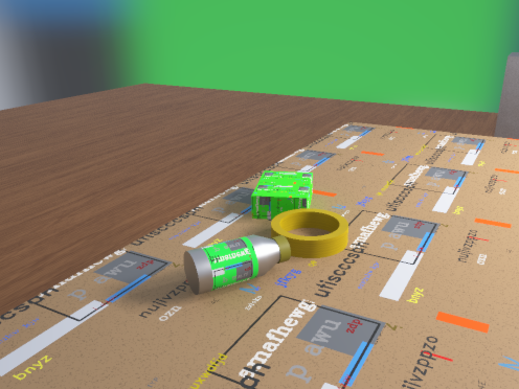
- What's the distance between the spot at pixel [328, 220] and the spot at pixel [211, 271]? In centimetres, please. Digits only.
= 20.9
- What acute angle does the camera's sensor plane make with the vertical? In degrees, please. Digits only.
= 21
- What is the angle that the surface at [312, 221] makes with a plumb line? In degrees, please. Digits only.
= 0
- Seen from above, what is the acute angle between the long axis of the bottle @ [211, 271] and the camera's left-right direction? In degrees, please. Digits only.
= 27
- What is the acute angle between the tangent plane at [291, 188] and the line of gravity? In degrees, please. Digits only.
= 90
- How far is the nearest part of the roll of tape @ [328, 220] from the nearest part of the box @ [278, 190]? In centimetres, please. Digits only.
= 1.0
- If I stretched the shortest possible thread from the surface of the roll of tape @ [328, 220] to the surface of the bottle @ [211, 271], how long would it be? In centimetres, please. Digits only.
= 1.8
